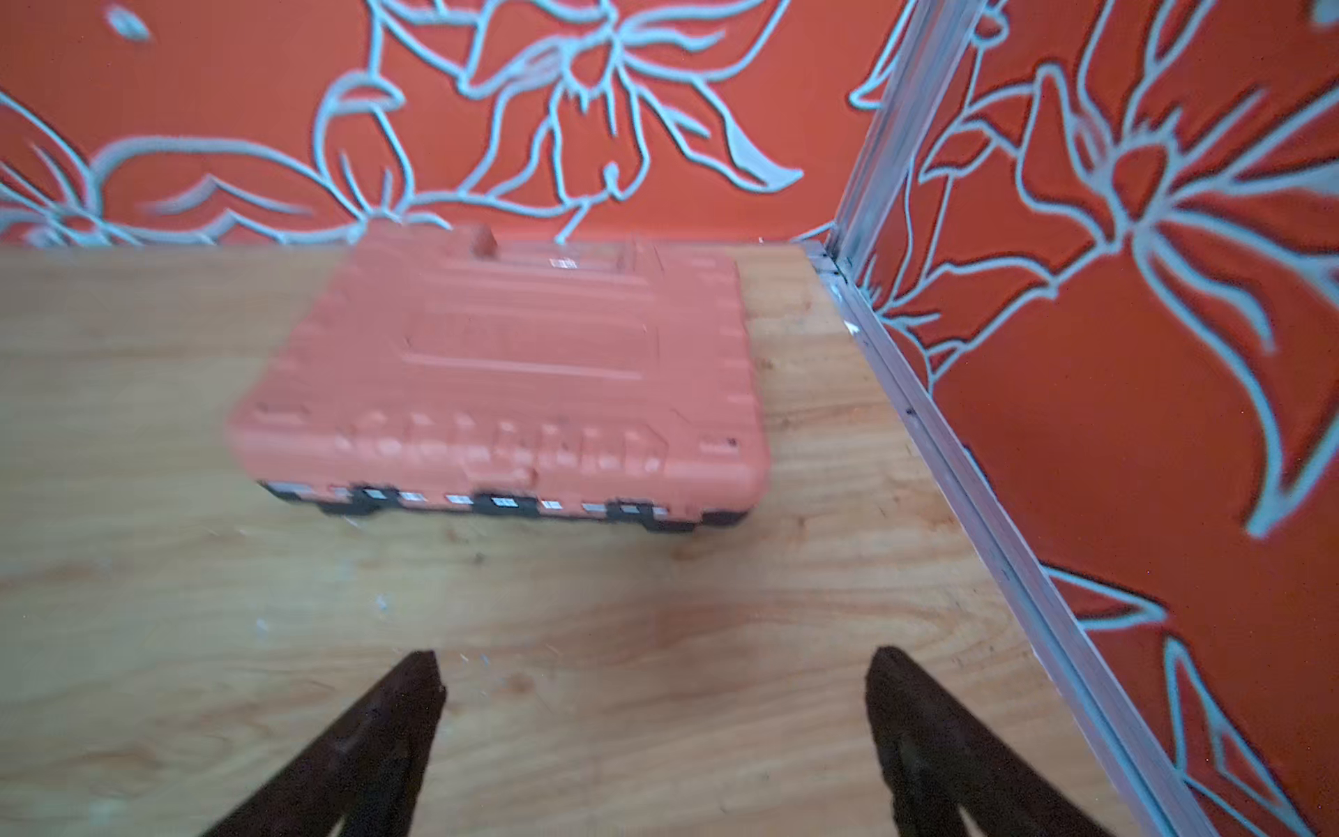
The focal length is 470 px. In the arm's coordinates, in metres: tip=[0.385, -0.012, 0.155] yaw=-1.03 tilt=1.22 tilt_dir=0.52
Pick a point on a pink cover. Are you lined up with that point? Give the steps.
Pink cover: at (546, 373)
Where the gripper would land, going straight down: (636, 781)
Gap right in the image ≈ -0.057 m
Gap up in the image ≈ 0.160 m
Image right, in the arm's axes = (cos(yaw), sin(yaw)) = (cos(-1.03), sin(-1.03)) = (0.515, -0.857)
Image up, in the arm's axes = (-sin(yaw), cos(yaw)) = (0.857, 0.515)
Move = gap right · image right + gap up · image up = -0.057 · (0.515, -0.857) + 0.160 · (0.857, 0.515) = (0.108, 0.131) m
Target = tip + move = (0.385, -0.012) + (0.108, 0.131) = (0.493, 0.119) m
Length of the move = √(0.108² + 0.131²) = 0.170 m
Lined up (within 0.02 m)? 0.170 ≥ 0.02, so no
